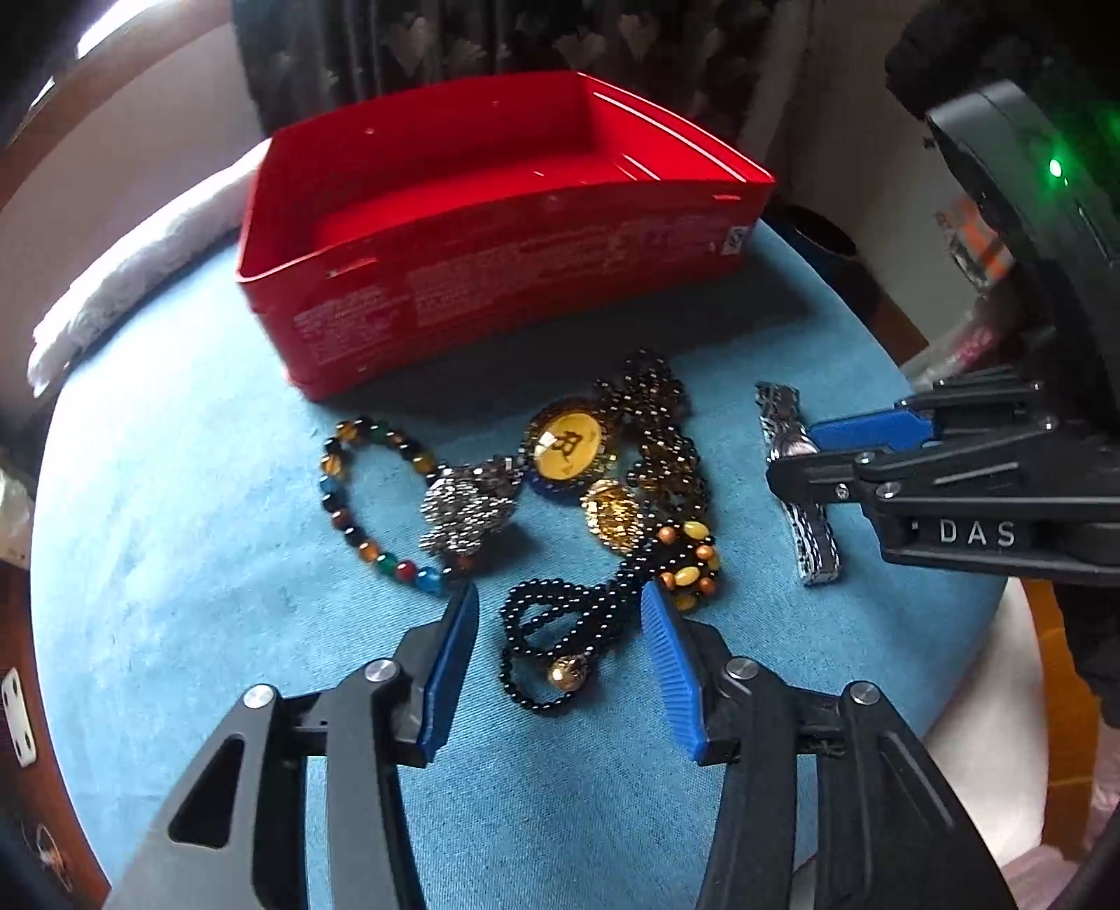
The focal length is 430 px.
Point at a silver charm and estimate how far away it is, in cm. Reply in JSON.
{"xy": [468, 503], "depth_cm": 13.3}
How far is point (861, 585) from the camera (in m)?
0.142
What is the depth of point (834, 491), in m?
0.119
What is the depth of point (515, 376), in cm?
17.4
